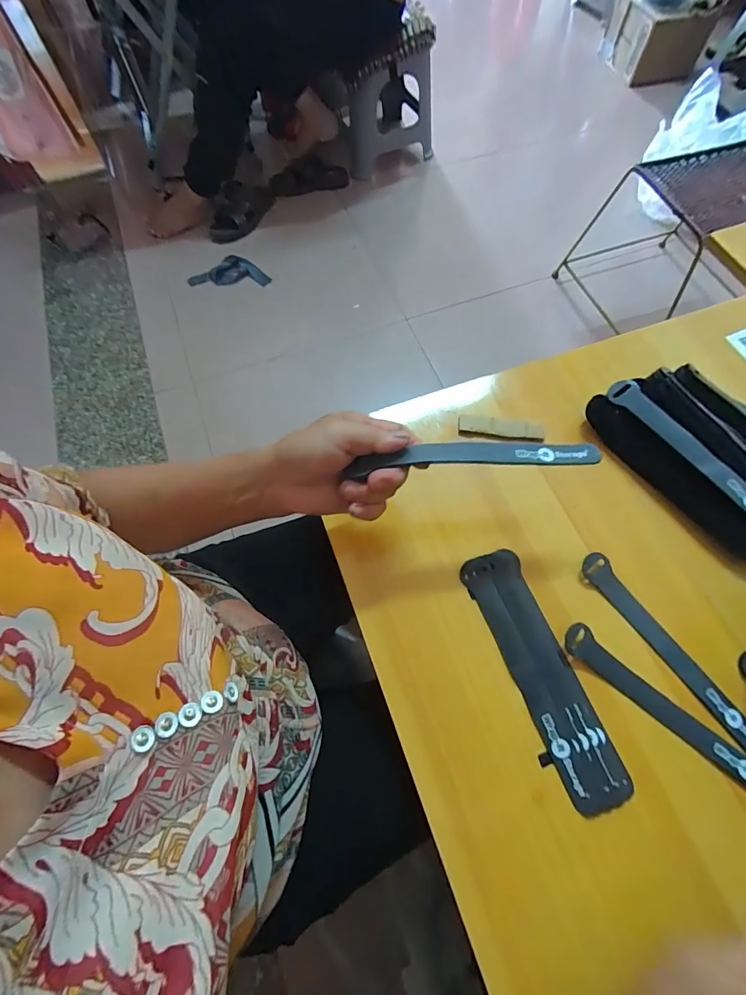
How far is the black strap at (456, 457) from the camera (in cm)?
31.5
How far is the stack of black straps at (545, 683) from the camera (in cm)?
33.6
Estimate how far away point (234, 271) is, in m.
1.209
